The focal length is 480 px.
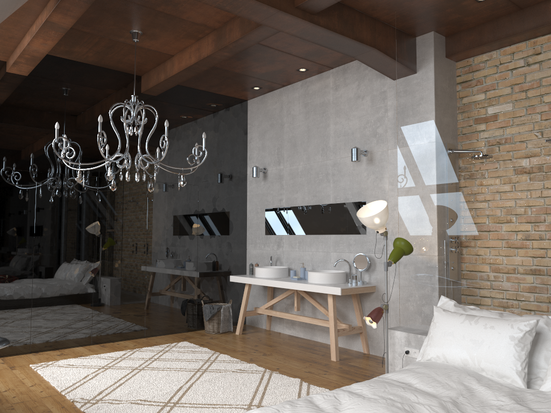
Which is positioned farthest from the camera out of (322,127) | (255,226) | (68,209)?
(255,226)

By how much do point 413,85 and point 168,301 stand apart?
4065 mm

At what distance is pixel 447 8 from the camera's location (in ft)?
13.1

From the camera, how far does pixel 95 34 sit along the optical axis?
4.93 meters

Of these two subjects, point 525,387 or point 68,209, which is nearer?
point 525,387

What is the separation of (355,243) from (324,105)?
1.79 metres

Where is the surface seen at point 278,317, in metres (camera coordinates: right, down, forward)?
(0.04, 1.40, 6.04)

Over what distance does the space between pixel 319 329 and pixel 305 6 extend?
3727 millimetres

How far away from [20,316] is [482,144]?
16.1 ft

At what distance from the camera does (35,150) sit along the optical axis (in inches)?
210

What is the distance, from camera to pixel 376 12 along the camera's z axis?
443 cm

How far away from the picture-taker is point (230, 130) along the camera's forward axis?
704 centimetres

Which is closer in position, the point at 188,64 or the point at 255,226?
the point at 188,64

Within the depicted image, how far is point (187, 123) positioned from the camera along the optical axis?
21.6 feet

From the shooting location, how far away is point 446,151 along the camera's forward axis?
155 inches

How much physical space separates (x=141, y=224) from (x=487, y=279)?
163 inches

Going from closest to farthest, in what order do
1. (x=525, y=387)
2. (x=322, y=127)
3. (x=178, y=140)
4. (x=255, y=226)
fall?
1. (x=525, y=387)
2. (x=322, y=127)
3. (x=178, y=140)
4. (x=255, y=226)

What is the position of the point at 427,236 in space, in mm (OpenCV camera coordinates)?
(1291, 258, 4053)

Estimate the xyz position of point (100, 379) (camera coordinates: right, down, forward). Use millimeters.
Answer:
(-1555, 1536, 4236)

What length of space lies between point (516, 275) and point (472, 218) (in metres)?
0.54

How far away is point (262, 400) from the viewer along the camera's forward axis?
145 inches

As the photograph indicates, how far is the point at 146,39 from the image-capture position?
16.6ft

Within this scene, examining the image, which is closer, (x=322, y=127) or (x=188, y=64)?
(x=188, y=64)
